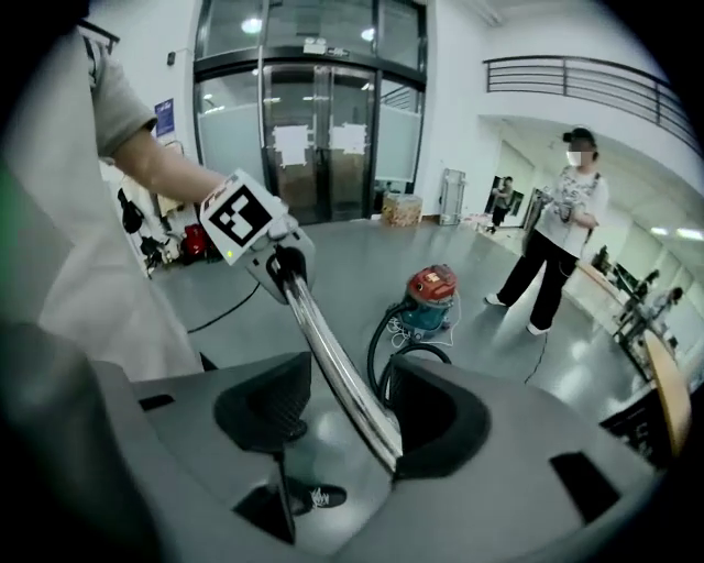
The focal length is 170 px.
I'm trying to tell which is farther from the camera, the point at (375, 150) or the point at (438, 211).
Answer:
The point at (438, 211)
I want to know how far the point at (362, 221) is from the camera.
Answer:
Approx. 297 cm
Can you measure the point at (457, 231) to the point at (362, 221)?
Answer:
Approx. 188 cm
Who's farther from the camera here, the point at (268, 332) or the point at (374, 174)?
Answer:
The point at (374, 174)
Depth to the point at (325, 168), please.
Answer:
Approx. 232 cm
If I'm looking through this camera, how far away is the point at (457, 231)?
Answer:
Approx. 285 cm
